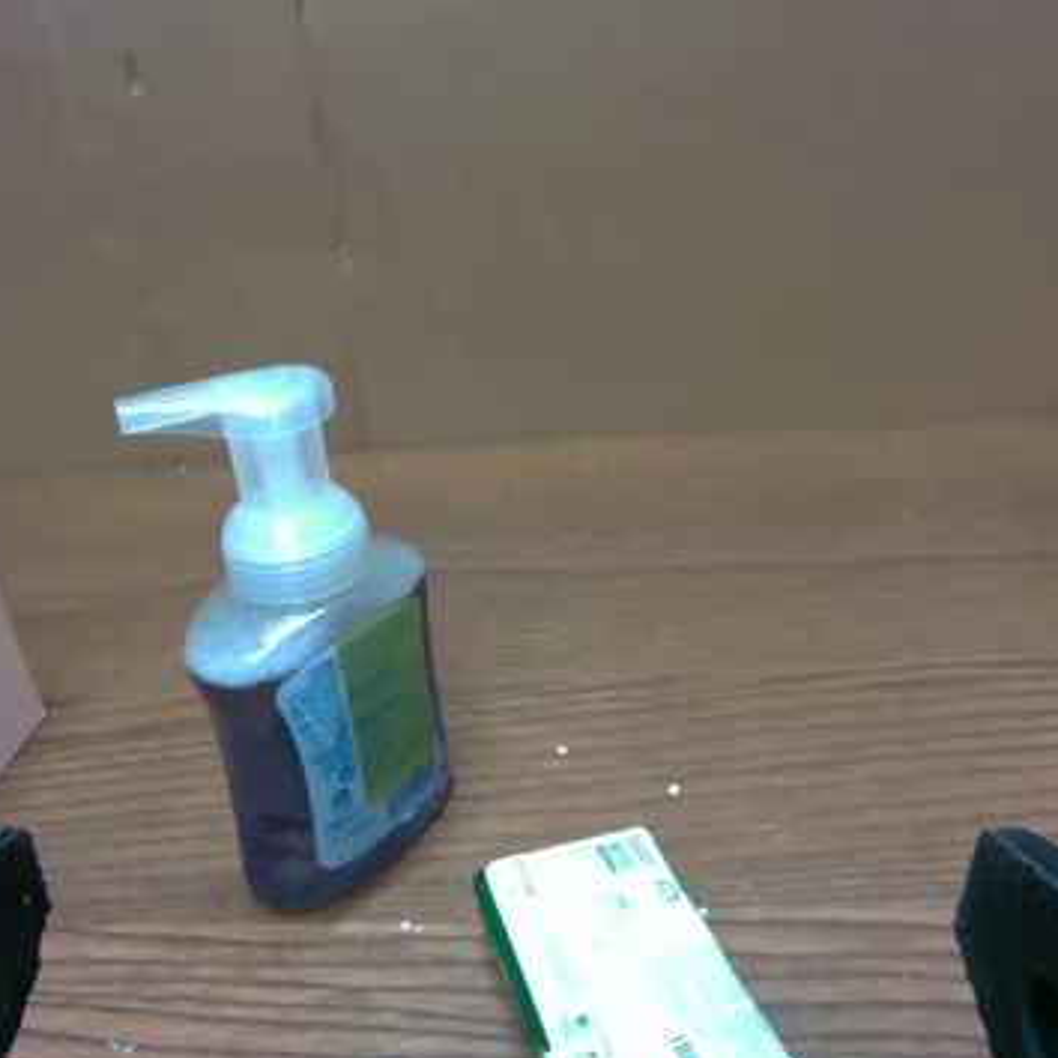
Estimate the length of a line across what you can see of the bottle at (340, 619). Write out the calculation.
True size ≈ 7.3 cm
Opposite edges: (186, 663), (425, 596)
Size in the image = √((425 - 186)² + (663 - 596)²) = 248 px
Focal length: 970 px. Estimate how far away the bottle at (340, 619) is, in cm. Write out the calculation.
Distance from the camera = focal length · true size / size in the image = 970 · 7.3 / 248 = 28.6 cm
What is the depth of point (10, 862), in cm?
9.2
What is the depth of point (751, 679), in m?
0.393
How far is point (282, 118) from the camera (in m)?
0.536
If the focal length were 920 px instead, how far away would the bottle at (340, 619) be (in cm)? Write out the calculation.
Distance from the camera = focal length · true size / size in the image = 920 · 7.3 / 248 = 27.1 cm
